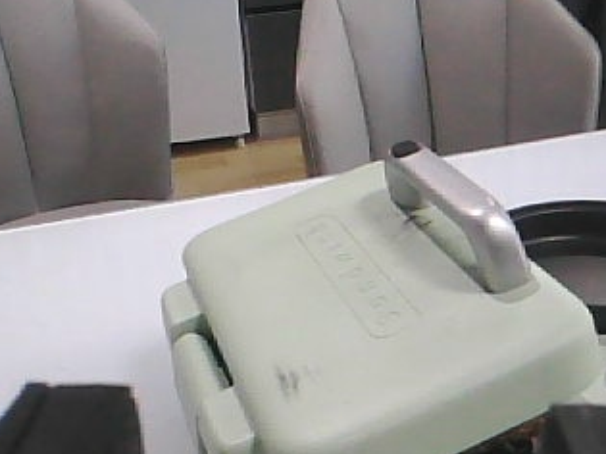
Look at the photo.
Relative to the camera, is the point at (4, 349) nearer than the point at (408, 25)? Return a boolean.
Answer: True
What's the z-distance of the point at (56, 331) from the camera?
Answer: 72.2 centimetres.
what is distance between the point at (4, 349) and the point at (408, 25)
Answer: 96.0 centimetres.
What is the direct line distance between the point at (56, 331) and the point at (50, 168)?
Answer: 111.0 centimetres.
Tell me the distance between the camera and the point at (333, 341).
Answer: 46.0 centimetres.
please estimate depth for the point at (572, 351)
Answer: 42.0 centimetres.
